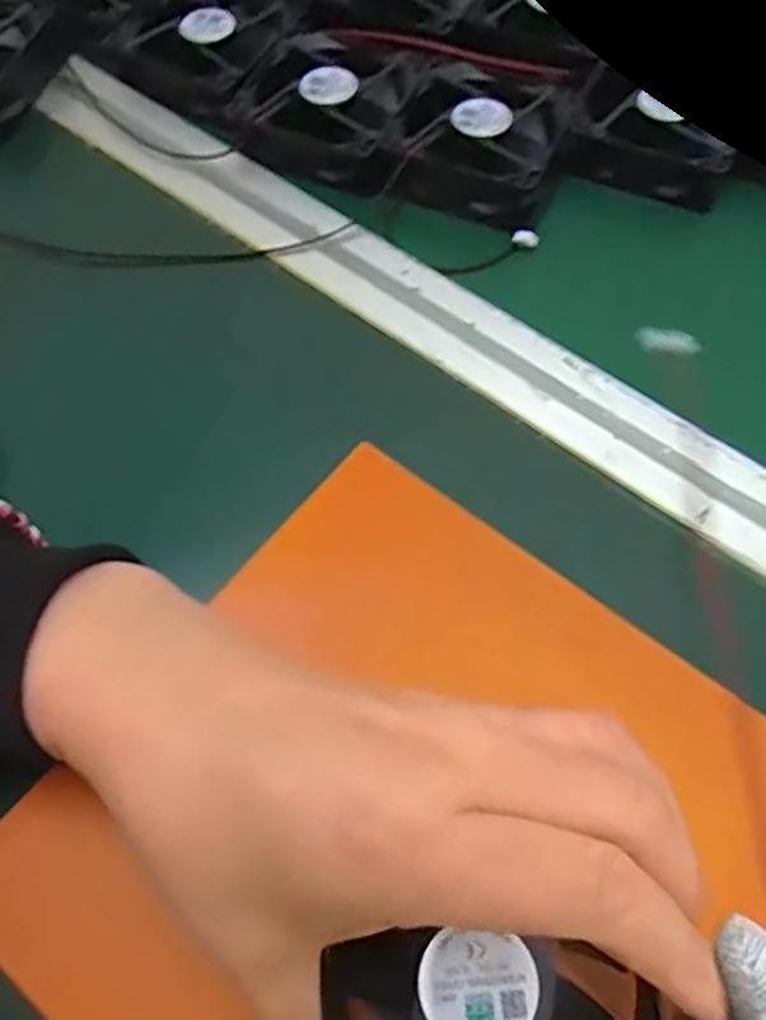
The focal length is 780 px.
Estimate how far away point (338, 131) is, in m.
0.39
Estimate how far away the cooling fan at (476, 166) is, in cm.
39.2
